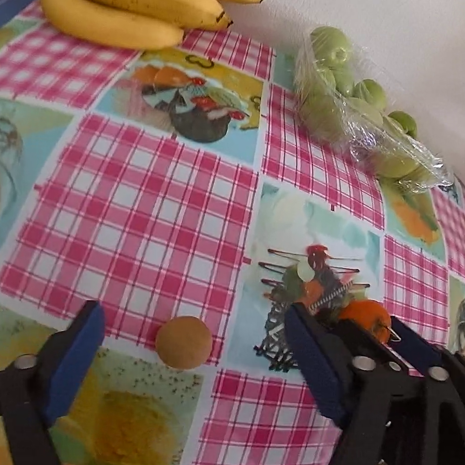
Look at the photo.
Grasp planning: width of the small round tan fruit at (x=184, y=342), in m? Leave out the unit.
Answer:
0.026
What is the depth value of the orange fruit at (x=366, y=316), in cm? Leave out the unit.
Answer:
13.6
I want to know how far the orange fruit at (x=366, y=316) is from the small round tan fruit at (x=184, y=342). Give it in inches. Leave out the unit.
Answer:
4.1
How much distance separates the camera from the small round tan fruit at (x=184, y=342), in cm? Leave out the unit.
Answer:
11.5
